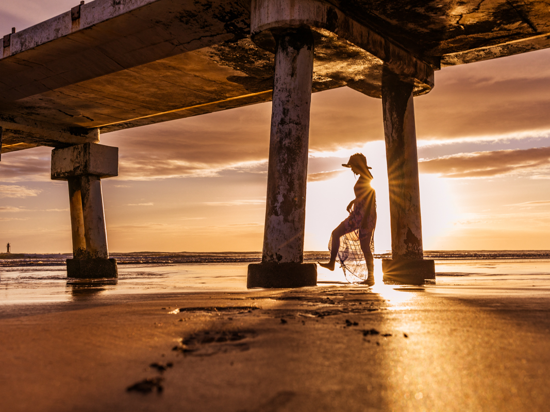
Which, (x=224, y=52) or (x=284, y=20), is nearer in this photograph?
(x=284, y=20)

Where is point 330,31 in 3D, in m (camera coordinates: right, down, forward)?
(0.74, -2.32, 6.39)

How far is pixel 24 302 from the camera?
489cm

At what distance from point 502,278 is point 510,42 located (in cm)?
425

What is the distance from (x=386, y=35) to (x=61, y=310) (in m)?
6.18

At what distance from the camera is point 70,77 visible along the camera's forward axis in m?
9.05

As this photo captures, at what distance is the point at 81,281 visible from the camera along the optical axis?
10196 mm

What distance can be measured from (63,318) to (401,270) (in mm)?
6002

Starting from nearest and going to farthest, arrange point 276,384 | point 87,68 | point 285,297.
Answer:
point 276,384, point 285,297, point 87,68

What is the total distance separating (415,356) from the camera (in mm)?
2051

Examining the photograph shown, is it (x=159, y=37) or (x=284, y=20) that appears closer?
(x=284, y=20)

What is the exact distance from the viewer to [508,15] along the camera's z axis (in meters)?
6.88

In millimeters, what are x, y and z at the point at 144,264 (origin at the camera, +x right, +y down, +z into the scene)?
(-6863, 3081, 25302)

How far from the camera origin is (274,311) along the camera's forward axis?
11.4ft

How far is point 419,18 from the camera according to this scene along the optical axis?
7020 millimetres

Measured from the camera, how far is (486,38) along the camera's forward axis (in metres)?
7.67

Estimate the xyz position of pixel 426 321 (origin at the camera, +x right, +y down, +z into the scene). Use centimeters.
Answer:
(92, 70, 293)

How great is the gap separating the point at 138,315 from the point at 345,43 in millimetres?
4982

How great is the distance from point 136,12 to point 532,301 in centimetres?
613

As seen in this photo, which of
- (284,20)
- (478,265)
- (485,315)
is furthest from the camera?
(478,265)

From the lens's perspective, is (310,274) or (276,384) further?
(310,274)

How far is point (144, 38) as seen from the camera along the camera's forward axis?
24.9 feet

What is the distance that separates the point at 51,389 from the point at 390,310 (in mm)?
2401
